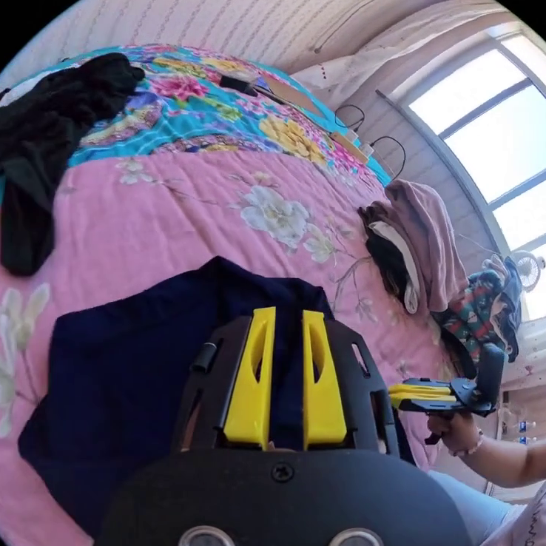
| direct distance pixel <200, 286>–pixel <118, 392> (centimeters) | 13.5 |
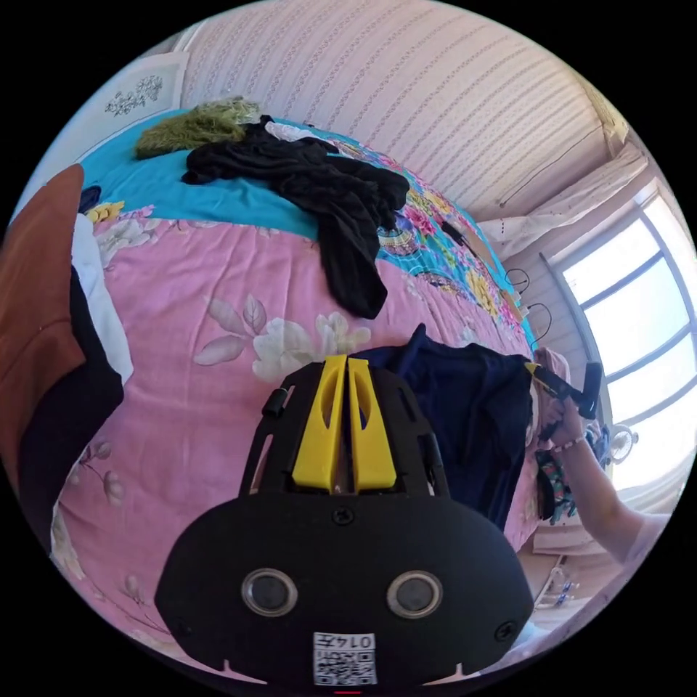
| direct distance pixel <195, 247>–pixel <433, 308> (centimeters) | 48.6 |
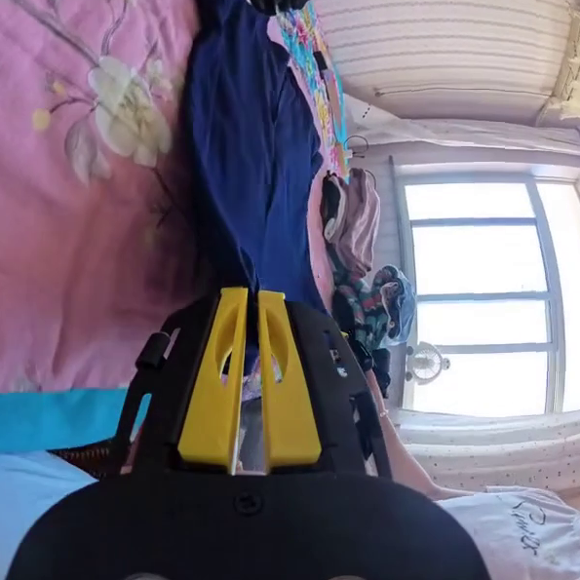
| direct distance pixel <426, 145>–pixel <477, 324> (centimeters) | 157.1 |
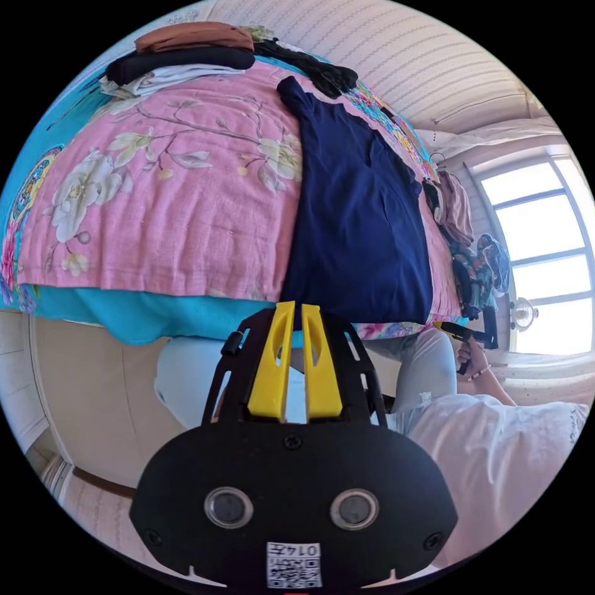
| direct distance pixel <373, 151>–pixel <324, 193> (centimeters) | 39.9 |
